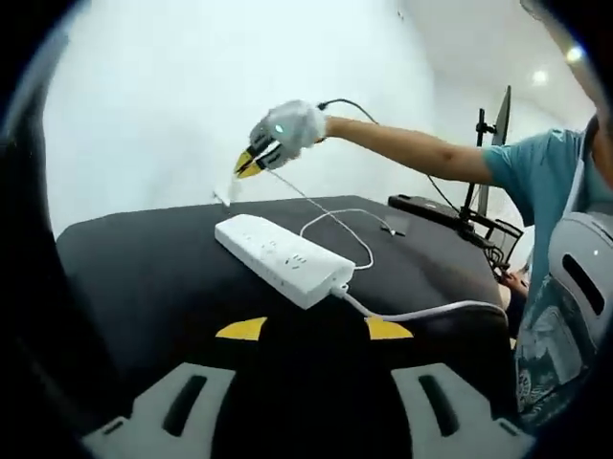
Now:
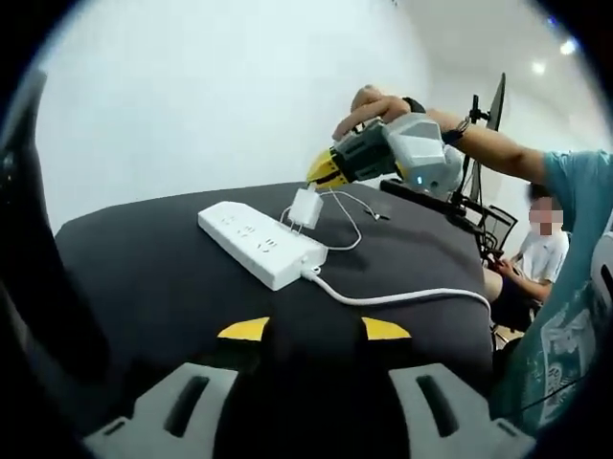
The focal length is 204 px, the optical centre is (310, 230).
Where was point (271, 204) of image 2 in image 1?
[288, 218]
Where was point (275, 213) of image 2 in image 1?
[294, 229]
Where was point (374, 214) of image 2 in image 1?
[391, 230]
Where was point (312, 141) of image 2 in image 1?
[325, 156]
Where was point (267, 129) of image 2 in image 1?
hidden
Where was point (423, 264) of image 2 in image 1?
[442, 279]
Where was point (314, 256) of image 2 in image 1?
[343, 273]
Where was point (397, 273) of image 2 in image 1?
[420, 289]
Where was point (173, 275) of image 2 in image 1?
[193, 291]
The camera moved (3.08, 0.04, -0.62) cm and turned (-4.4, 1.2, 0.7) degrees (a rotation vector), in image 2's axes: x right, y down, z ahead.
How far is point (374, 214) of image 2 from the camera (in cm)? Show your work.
In image 1: (391, 230)
Lens distortion: small
Without the rotation = (391, 230) rotated by (4.4, -1.2, -0.7) degrees = (386, 213)
Shift in x = 386 - 374 = 12 px
Pixels from centre = 386 - 310 = 76 px
Depth = (focal length * move right - pixels from centre * move ahead) / shift = (204 * 3.08 - 76 * (-0.62)) / 12 = (628.32 - (-47.12)) / 12 = 675.44 / 12 = 56.3 cm
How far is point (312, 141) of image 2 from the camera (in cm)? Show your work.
In image 1: (325, 156)
Lens distortion: too large to triangulate
Estimated depth ≈ 76.1 cm
